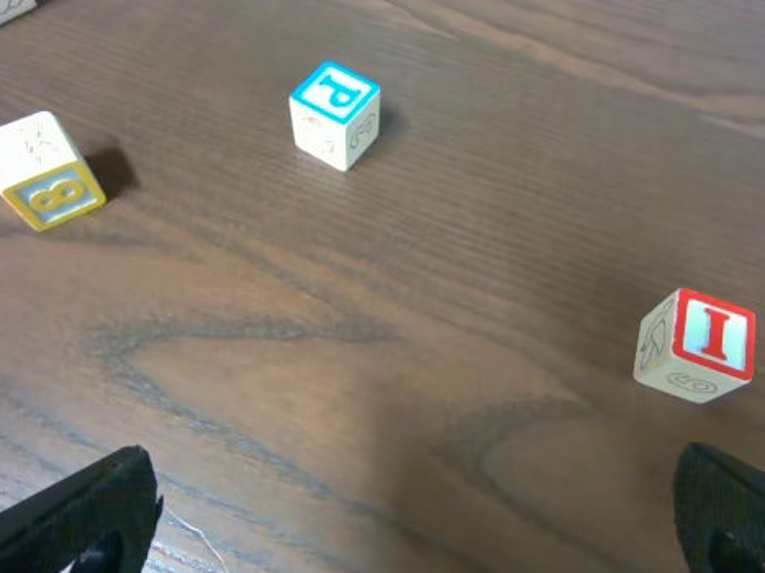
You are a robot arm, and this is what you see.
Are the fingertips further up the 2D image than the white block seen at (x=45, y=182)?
No.
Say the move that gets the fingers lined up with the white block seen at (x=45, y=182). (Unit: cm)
14.1 centimetres to the left, 2.5 centimetres up.
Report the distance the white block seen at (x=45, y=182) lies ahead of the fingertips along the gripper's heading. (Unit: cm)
Around 13.1 centimetres.
